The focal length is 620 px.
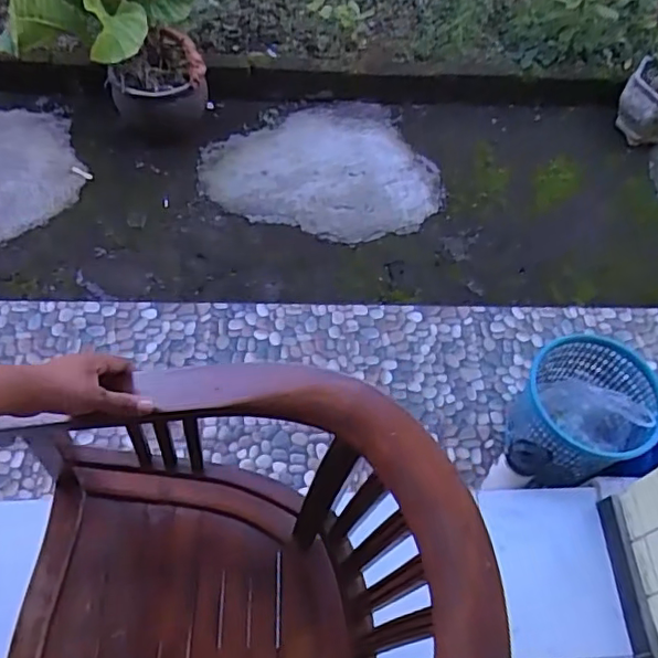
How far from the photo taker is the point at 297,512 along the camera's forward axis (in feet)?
2.82

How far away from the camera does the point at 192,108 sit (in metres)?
2.22

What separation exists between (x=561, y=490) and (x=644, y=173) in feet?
4.39

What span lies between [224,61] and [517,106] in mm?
1133

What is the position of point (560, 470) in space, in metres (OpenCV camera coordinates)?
(0.546, 0.335, 1.458)

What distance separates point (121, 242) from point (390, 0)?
142.1cm

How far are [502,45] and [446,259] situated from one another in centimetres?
89.0

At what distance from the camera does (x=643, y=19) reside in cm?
216.9

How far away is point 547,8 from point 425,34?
44.4cm

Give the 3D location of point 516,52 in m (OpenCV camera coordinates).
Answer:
(0.693, -1.024, 2.289)

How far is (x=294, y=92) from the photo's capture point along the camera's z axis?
2444 millimetres

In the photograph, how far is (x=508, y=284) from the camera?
6.578 ft

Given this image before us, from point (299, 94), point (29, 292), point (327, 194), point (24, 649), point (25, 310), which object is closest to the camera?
point (24, 649)

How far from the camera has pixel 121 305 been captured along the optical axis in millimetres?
1831

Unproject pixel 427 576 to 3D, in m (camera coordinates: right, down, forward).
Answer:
(0.094, 0.234, 0.585)

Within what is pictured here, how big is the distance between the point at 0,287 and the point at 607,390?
1.75 meters

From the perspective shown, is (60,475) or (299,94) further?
(299,94)

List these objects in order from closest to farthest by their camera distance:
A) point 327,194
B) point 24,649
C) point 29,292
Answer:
point 24,649 < point 29,292 < point 327,194

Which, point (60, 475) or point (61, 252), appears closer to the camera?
point (60, 475)

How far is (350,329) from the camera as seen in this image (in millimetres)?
1846

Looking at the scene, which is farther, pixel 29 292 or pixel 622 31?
pixel 622 31

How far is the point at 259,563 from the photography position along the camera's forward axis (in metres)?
0.93

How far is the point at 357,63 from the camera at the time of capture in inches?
95.40
